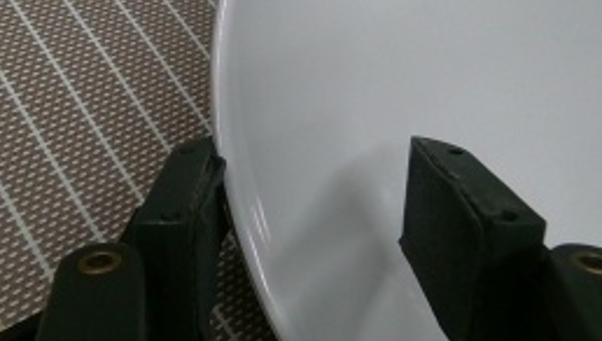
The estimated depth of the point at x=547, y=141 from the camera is 5.5 in.
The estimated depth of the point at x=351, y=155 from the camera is 4.2 in.
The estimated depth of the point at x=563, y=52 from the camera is 6.2 in.
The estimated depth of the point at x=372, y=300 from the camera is 3.7 in.
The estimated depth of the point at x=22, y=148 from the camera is 4.7 in.
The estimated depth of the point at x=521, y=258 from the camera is 2.8 in.
